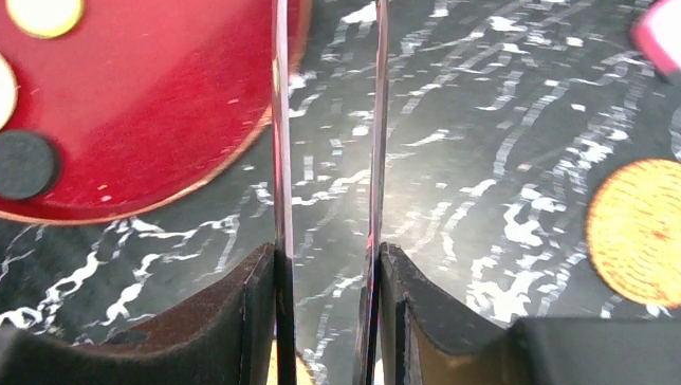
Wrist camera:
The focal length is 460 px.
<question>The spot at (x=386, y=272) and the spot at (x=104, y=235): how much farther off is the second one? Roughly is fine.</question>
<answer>20 cm</answer>
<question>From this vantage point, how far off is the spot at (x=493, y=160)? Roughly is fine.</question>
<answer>33 cm</answer>
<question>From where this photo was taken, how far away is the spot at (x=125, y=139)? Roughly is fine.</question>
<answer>31 cm</answer>
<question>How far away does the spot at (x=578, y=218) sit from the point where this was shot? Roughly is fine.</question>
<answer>33 cm</answer>
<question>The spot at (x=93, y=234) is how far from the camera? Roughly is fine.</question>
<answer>32 cm</answer>
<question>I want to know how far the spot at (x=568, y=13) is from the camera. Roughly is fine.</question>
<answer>33 cm</answer>
